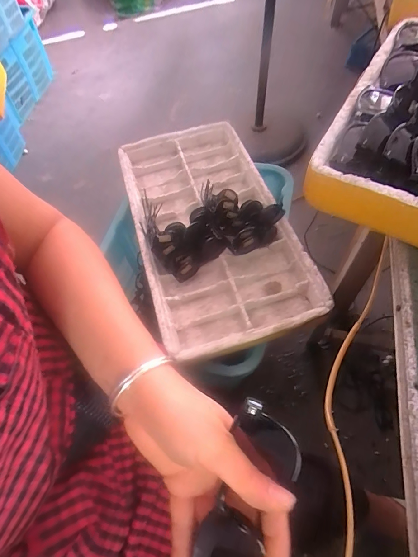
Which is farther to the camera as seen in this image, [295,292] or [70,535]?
[295,292]

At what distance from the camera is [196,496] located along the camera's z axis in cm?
24.5

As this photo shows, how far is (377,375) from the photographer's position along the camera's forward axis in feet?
3.240

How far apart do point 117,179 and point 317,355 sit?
1493 mm

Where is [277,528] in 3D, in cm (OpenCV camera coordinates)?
(4.5, 16.6, 21.8)

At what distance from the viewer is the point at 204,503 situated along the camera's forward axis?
0.798 ft

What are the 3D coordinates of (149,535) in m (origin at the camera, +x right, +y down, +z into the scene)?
(-0.067, 0.288, 0.368)

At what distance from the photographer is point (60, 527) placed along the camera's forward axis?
10.58 inches

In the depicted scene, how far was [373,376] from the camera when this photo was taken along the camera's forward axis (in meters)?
0.991

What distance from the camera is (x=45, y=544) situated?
0.263 m

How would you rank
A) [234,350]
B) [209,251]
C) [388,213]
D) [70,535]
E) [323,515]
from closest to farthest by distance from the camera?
[70,535]
[388,213]
[323,515]
[234,350]
[209,251]

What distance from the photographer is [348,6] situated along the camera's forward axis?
1818mm

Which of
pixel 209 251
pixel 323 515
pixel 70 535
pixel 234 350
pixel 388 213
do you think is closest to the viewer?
pixel 70 535

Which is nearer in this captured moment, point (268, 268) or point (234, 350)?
point (234, 350)

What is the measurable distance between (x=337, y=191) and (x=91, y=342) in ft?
0.934

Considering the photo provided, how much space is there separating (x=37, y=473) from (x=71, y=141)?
6.875ft

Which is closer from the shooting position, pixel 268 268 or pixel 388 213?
pixel 388 213

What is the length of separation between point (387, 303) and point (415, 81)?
2.576ft

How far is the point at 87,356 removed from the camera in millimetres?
276

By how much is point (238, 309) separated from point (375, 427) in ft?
1.841

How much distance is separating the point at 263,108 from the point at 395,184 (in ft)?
5.203

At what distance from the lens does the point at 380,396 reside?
0.970 metres

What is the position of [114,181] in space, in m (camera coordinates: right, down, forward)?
(-0.564, -0.575, 1.955)
